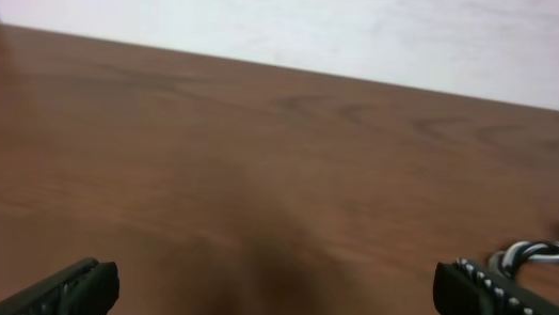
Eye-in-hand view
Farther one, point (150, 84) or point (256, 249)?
Point (150, 84) is the farther one.
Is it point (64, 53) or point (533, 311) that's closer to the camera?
point (533, 311)
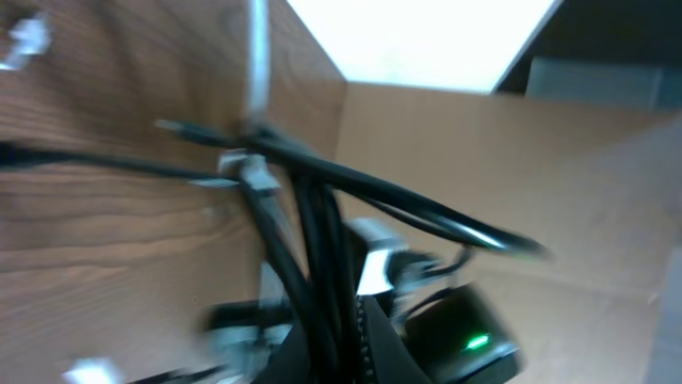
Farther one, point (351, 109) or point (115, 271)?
Point (351, 109) is the farther one.
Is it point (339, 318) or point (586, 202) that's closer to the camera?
point (339, 318)
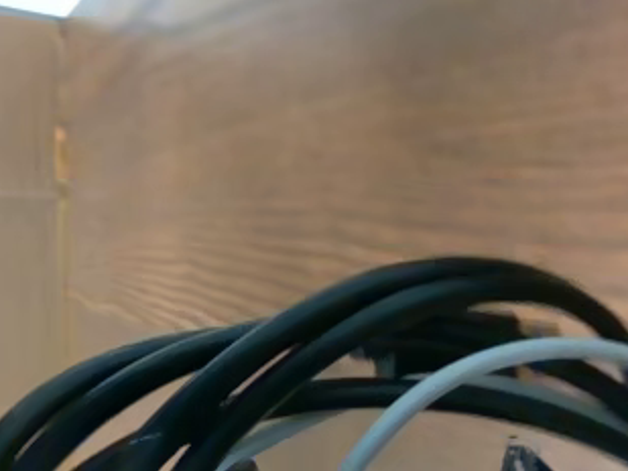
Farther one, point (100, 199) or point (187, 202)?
Point (100, 199) is the farther one.
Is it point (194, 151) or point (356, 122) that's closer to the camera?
point (356, 122)
